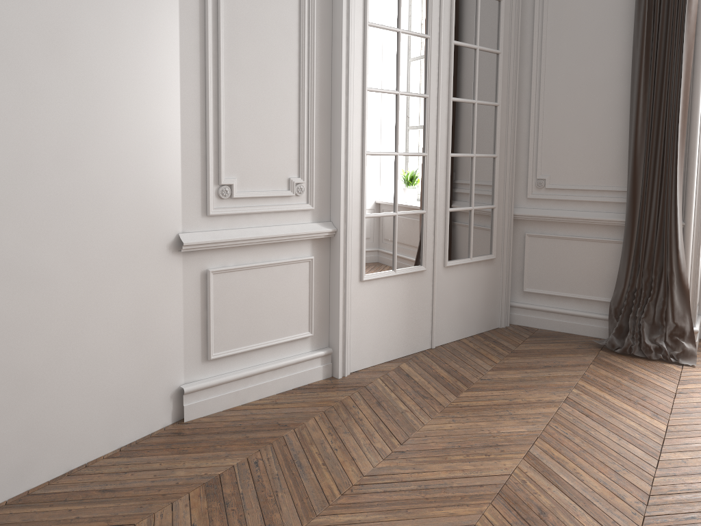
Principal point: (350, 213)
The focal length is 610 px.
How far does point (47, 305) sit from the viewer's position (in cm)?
209

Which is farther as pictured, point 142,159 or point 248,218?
point 248,218

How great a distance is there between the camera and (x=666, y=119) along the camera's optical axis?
3.61 meters

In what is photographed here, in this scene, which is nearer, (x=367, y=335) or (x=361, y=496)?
(x=361, y=496)

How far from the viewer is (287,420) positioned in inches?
104

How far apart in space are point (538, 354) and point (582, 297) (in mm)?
641

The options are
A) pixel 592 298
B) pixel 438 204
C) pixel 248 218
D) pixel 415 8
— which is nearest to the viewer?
pixel 248 218

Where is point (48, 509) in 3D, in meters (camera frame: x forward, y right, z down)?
(1.96, -0.98, 0.96)

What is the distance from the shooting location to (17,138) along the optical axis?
1.97 m

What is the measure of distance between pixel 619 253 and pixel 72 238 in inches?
126

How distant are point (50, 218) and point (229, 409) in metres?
1.20

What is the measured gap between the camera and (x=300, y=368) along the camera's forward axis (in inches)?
119

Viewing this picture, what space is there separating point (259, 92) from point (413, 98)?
3.29ft

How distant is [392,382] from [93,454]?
145 centimetres

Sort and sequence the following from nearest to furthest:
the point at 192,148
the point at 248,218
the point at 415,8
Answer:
the point at 192,148 → the point at 248,218 → the point at 415,8

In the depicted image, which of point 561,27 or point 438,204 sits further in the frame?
point 561,27

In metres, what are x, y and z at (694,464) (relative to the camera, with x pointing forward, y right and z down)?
(2.31, 1.31, 0.95)

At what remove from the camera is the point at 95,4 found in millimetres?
2173

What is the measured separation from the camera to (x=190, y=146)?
2576 millimetres

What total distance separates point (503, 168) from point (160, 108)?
240 cm

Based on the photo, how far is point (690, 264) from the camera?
3621mm

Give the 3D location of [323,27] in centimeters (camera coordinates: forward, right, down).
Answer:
(300, -13, -92)

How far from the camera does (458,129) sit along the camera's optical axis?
3.69 m
